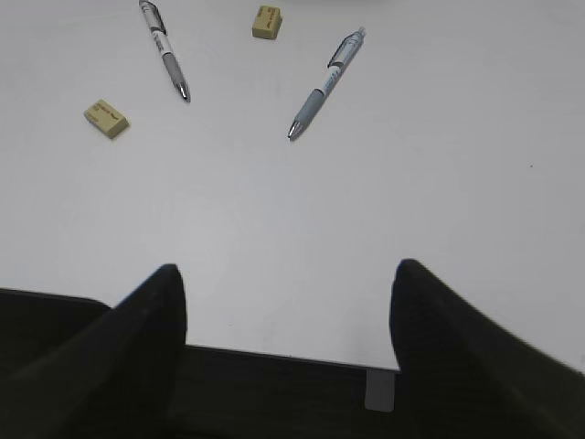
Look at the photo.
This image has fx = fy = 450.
Poking the eraser @ (102, 114) so it moves toward the image's vertical centre line: left or right side? Left.
If the photo were a map with north at the top, would the pen @ (352, 43) be north of the eraser @ (102, 114)? Yes.
Going by the picture, should the eraser @ (102, 114) be shifted left or right to make it more off-centre? Left.
